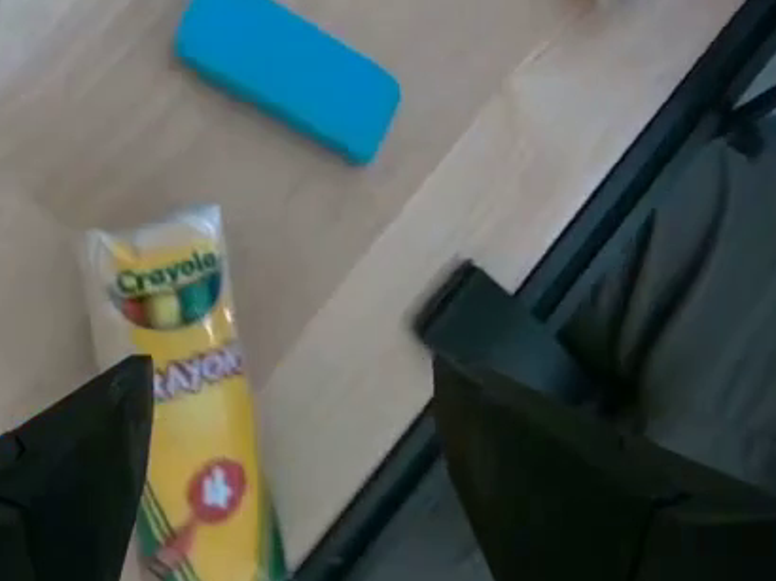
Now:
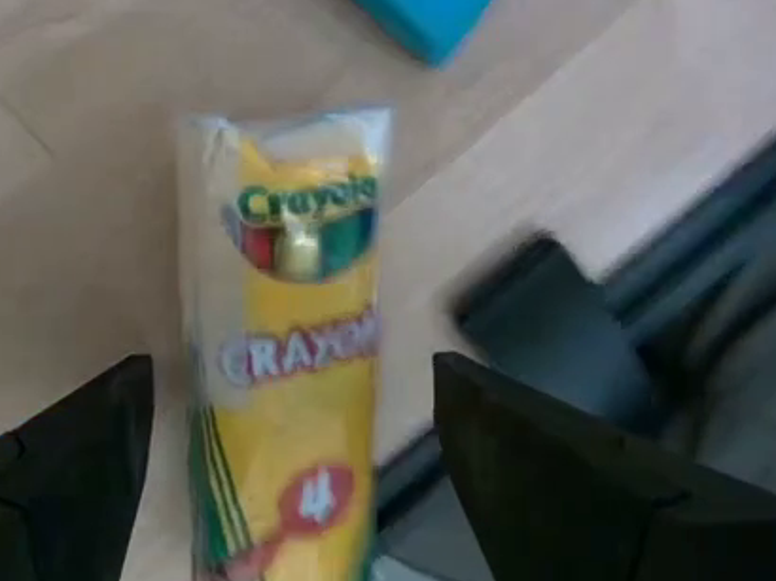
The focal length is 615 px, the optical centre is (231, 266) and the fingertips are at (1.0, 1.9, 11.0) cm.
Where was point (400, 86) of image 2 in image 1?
[344, 181]
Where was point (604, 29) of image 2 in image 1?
[475, 117]
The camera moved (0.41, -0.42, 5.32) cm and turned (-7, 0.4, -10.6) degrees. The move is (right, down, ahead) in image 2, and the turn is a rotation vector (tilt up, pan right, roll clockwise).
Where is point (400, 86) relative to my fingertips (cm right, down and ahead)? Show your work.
Same point in image 1: (344, 181)
Lens distortion: small
Without the rotation = (344, 181) rotated by (7, -0.4, 10.6) degrees = (363, 126)
Parallax in y = 126 − 86 = 40 px
Pixels from centre = 126 − 266 = -140 px
Depth = (focal length × move down − pixels from centre × move ahead) ÷ parallax = (615 × (-0.42) − (-140) × 5.32) ÷ 40 = (-258.3 − (-744.8)) ÷ 40 = 486.5 ÷ 40 = 12.2 cm
Right of the camera = (x − centre x) × depth ÷ focal length = (400 − 231) × 12.2 ÷ 615 = 3.4 cm
Down from the camera = (y − centre y) × depth ÷ focal length = (86 − 266) × 12.2 ÷ 615 = -3.6 cm
Offset = (right, down, depth) − fingertips = (3.4, -3.6, 12.2) − (1.0, 1.9, 11.0) = (2.4, -5.5, 1.2) cm
Between the fingers? no
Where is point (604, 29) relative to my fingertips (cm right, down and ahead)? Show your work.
Same point in image 1: (475, 117)
Lens distortion: small
Without the rotation = (475, 117) rotated by (7, -0.4, 10.6) degrees = (509, 85)
Parallax in x = 509 − 604 = -95 px
Pixels from centre = 509 − 231 = 278 px
Depth = (focal length × move right − pixels from centre × move ahead) ÷ parallax = (615 × 0.41 − 278 × 5.32) ÷ (-95) = (252.15 − 1478.96) ÷ (-95) = -1226.81 ÷ (-95) = 12.9 cm
Right of the camera = (x − centre x) × depth ÷ focal length = (604 − 231) × 12.9 ÷ 615 = 7.8 cm
Down from the camera = (y − centre y) × depth ÷ focal length = (29 − 266) × 12.9 ÷ 615 = -5.0 cm
Offset = (right, down, depth) − fingertips = (7.8, -5.0, 12.9) − (1.0, 1.9, 11.0) = (6.8, -6.9, 1.9) cm
Between the fingers? no
